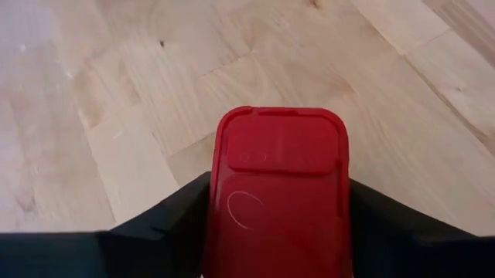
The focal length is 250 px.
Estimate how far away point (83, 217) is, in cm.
16.6
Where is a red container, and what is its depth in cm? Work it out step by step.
Location: (279, 235)
Edge pixels: (210, 192), (348, 192)
Size in pixels = 348 - 210 = 138 px
Actual size ~ 4.5 cm
Distance = focal length * actual size / size in pixels = 250 * 4.5 / 138 = 8.2 cm
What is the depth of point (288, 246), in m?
0.079
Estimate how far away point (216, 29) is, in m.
0.206
